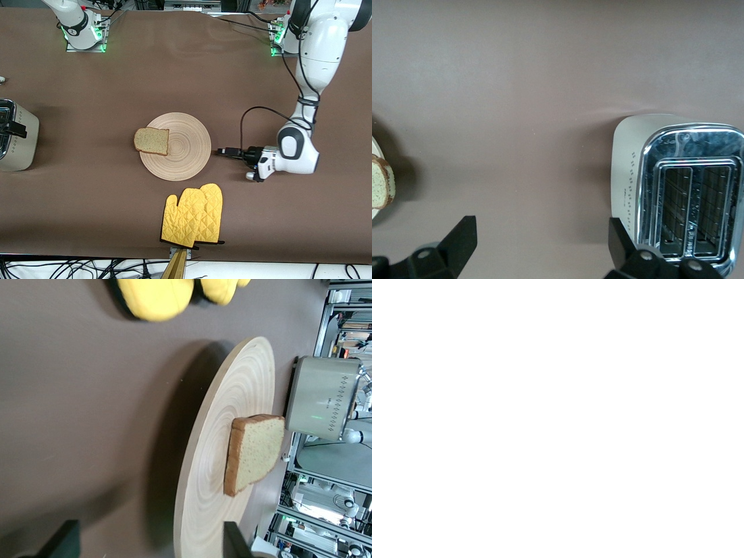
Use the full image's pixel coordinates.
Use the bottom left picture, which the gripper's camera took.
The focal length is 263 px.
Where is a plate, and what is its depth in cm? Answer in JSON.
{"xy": [200, 487], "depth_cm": 27.6}
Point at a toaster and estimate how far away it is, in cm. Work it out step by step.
Position in the image: (321, 396)
Opposite edges: (314, 436), (331, 358)
Apparent span = sqrt((331 - 314)^2 + (436 - 358)^2) = 80 px
True span: about 25.2 cm
Depth = focal length * true span / apparent span = 263 * 25.2 / 80 = 82.8 cm
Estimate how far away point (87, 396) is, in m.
0.155
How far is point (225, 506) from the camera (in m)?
0.370
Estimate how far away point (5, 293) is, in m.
0.106
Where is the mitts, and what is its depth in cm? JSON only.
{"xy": [153, 288], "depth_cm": 16.4}
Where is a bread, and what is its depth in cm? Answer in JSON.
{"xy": [254, 452], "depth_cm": 35.4}
